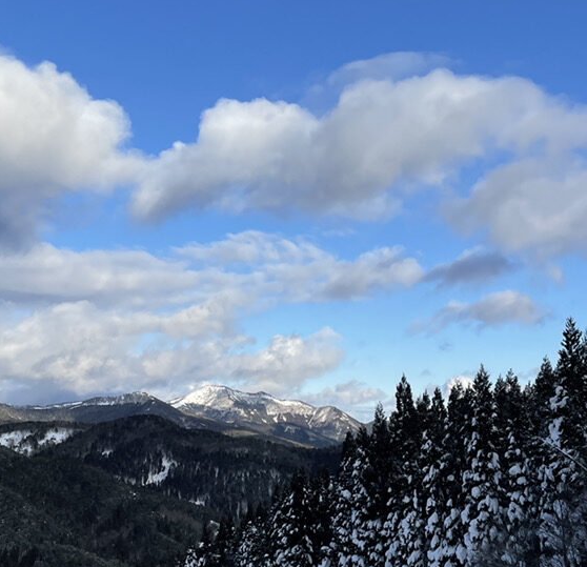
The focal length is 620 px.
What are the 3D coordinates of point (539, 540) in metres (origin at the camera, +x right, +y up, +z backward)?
(11.20, -11.71, -28.08)

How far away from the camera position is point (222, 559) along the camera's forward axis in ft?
206

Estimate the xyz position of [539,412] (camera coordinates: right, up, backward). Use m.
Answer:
(15.68, -8.32, -40.17)

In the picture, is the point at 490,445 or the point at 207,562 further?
the point at 207,562

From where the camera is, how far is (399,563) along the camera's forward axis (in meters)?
38.3

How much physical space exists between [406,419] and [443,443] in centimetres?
1173

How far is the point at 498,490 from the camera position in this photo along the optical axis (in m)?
33.1

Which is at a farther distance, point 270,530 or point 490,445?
point 270,530

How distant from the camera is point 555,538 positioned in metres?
24.3

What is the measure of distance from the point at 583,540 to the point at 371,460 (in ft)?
81.8

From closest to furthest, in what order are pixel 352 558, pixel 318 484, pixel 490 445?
1. pixel 490 445
2. pixel 352 558
3. pixel 318 484

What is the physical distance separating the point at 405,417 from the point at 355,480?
262 inches

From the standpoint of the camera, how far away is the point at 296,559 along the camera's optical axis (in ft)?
154

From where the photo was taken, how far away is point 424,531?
1439 inches

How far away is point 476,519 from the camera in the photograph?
3220cm

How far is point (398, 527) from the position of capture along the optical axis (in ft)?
129

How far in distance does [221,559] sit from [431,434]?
113 feet

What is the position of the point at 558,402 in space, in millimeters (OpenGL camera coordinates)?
(13777, -6240, -32876)

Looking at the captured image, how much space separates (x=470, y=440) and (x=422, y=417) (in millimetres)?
15500

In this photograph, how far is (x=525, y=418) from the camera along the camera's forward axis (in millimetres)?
34966

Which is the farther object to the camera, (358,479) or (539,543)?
(358,479)

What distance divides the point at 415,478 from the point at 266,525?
23987mm

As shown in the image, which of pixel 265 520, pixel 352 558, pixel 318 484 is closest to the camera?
pixel 352 558
